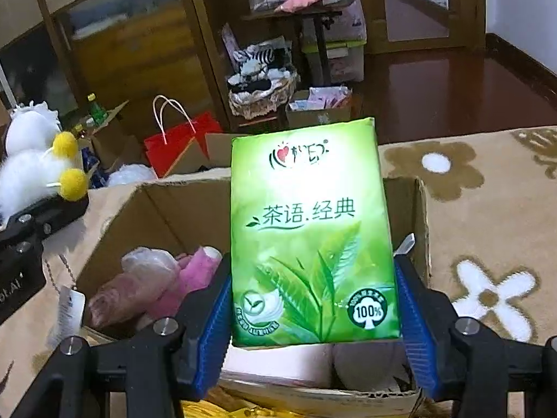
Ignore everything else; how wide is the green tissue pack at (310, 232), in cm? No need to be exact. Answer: 5 centimetres
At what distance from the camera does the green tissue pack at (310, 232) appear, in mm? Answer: 99 millimetres
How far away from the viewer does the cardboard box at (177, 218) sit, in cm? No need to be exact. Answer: 30 centimetres
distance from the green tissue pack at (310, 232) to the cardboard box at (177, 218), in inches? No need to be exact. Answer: 9 inches
